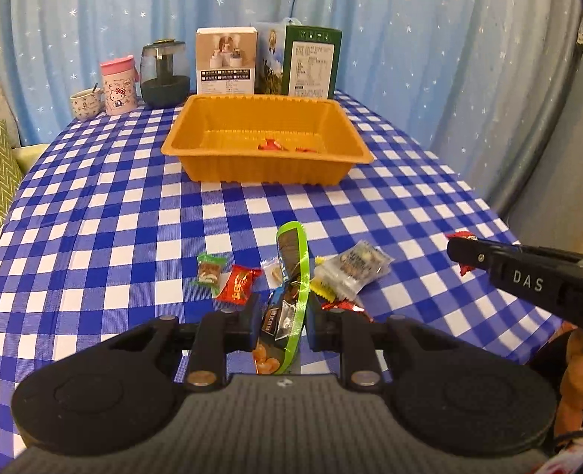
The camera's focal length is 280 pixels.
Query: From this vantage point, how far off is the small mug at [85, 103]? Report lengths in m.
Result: 0.488 meters.
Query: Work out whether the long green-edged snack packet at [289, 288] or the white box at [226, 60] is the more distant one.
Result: The white box.
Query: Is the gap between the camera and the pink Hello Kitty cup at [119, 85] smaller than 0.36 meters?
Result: Nope.
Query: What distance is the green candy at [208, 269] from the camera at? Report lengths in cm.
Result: 25.8 centimeters.
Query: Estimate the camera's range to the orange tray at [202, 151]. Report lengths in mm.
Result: 310 millimeters.
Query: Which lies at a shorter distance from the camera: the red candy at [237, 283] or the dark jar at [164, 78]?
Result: The red candy.
